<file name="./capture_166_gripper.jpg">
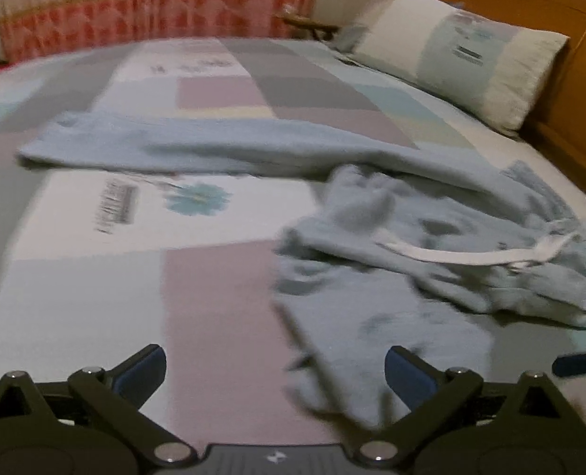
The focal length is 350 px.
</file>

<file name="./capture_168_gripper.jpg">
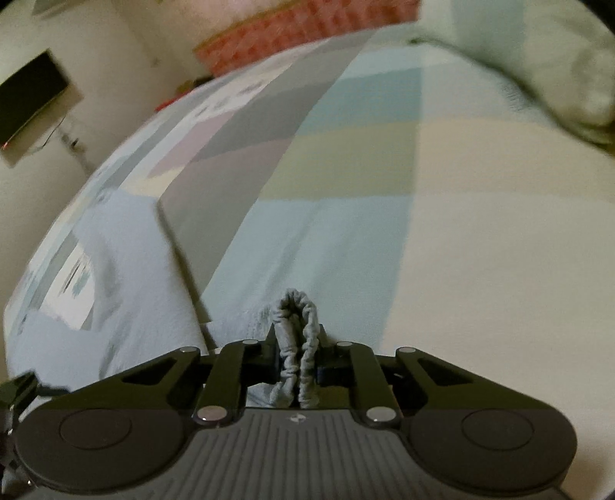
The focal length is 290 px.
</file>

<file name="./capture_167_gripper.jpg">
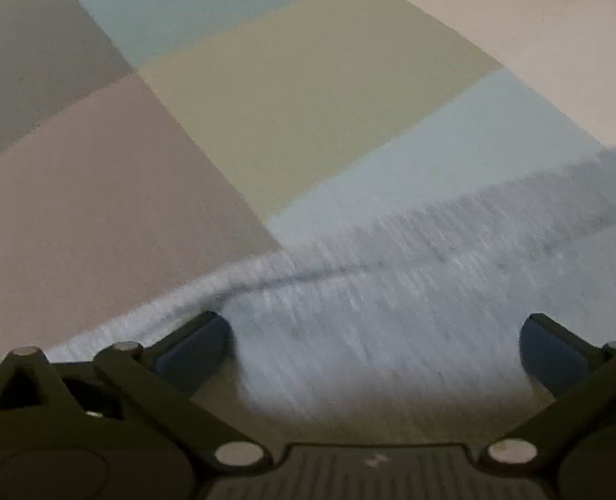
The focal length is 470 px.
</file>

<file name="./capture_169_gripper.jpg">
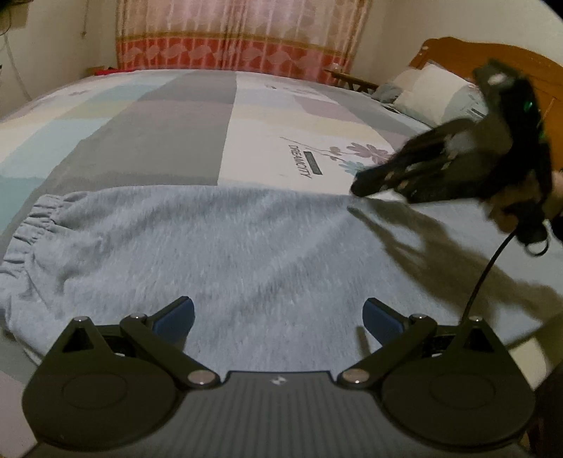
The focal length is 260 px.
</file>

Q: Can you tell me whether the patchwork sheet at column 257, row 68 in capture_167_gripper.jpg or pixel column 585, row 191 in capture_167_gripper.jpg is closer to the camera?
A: Pixel column 585, row 191 in capture_167_gripper.jpg
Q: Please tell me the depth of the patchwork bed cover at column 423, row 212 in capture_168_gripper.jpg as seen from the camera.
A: 226 millimetres
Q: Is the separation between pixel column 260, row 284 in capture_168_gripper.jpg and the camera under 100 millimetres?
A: No
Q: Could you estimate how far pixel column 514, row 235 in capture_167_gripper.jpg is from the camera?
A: 171 millimetres
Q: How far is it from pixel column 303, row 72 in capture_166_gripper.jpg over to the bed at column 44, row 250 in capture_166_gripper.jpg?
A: 793 millimetres
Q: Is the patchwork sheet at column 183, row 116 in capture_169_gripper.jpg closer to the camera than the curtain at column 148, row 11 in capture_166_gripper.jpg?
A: Yes
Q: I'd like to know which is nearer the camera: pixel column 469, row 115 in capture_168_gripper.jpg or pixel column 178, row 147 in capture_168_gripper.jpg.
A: Pixel column 469, row 115 in capture_168_gripper.jpg
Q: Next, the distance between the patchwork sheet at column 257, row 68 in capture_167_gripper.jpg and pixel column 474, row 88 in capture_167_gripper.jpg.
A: 114 millimetres
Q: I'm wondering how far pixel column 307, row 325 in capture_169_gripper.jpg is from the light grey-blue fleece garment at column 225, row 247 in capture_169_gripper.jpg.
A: 83 millimetres
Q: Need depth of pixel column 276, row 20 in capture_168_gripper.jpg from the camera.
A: 1626 millimetres
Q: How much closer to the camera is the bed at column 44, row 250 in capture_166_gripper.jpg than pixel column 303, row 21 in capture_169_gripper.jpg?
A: 1474 millimetres
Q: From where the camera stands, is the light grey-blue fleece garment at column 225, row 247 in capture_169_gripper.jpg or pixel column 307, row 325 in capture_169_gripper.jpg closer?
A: Pixel column 307, row 325 in capture_169_gripper.jpg
